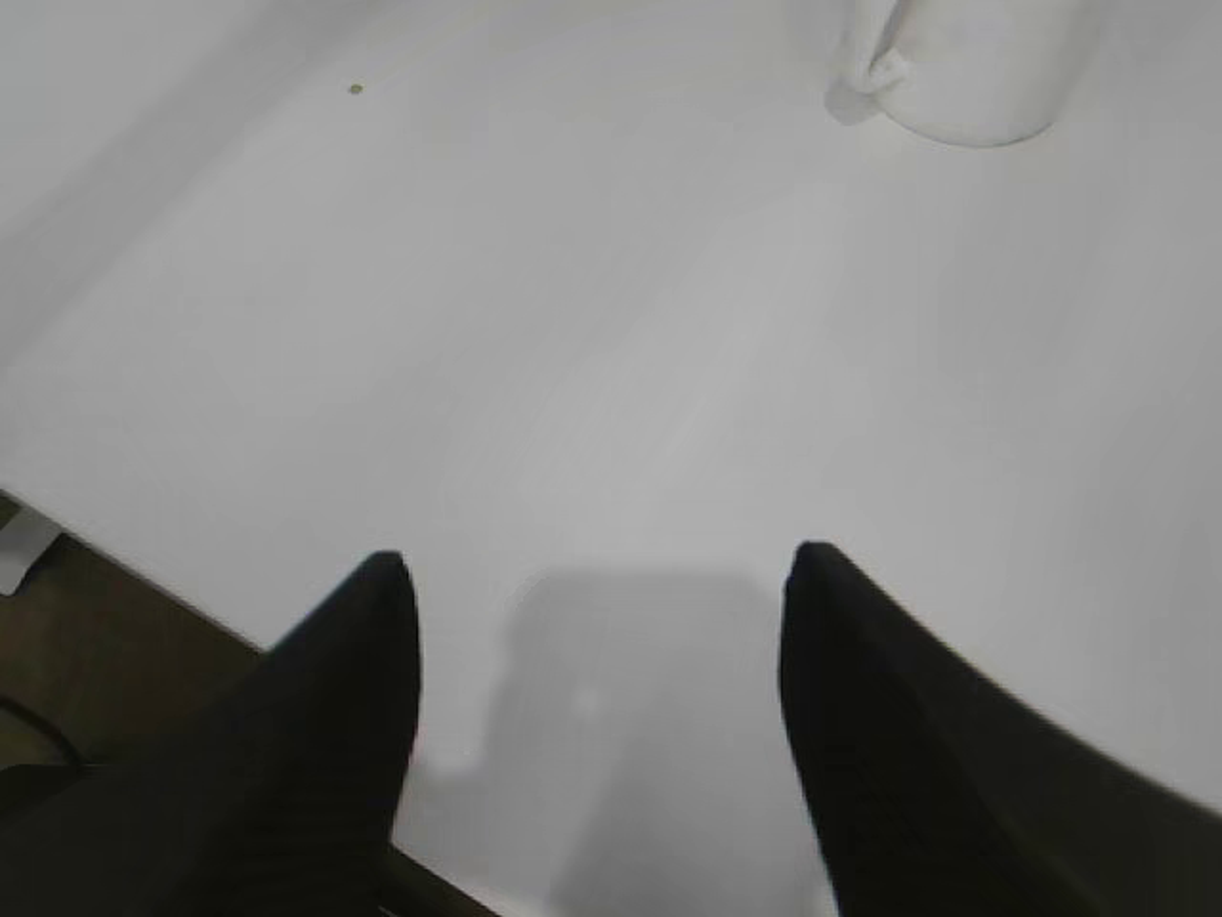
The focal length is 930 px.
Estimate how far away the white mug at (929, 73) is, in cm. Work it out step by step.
True size ≈ 9.4 cm
Opposite edges: (841, 73), (1079, 73)
Size in the image = 1079 − 841 = 238 px
Distance = focal length × true size / size in the image = 930 × 9.4 / 238 = 36.7 cm
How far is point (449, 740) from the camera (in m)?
0.26
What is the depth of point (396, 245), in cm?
33.9
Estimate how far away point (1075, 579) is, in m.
0.28
